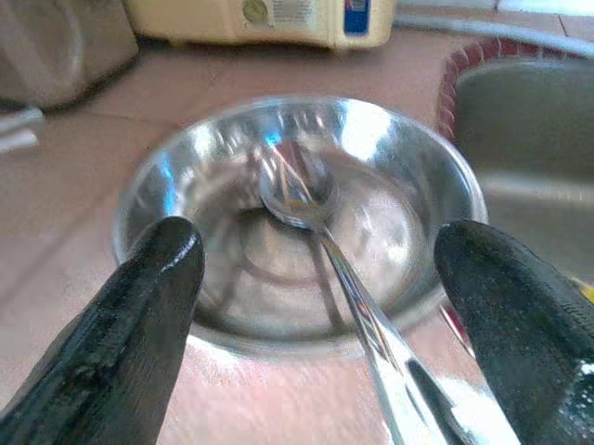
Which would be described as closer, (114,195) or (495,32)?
(114,195)

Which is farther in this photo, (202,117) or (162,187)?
(202,117)

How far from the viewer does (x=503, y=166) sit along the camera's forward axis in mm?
395

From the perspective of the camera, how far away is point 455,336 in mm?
155

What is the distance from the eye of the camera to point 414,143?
19.7cm

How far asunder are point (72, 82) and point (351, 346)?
0.891 ft

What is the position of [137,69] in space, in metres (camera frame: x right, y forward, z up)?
(-0.140, 0.322, 0.131)

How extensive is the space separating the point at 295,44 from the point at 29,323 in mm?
296

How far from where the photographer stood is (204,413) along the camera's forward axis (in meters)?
0.14

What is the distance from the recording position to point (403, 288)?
0.532 ft

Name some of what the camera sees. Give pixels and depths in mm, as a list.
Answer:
- metal spoon (305, 200): 196 mm

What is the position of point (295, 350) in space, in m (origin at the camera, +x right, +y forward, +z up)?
(-0.001, 0.123, -0.043)

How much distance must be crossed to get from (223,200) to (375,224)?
8.1cm

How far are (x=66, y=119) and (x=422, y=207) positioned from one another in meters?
0.26

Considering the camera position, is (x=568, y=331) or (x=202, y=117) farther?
(x=202, y=117)

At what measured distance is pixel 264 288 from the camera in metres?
0.17

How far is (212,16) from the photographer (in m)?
0.30

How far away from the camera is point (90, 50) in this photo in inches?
10.80
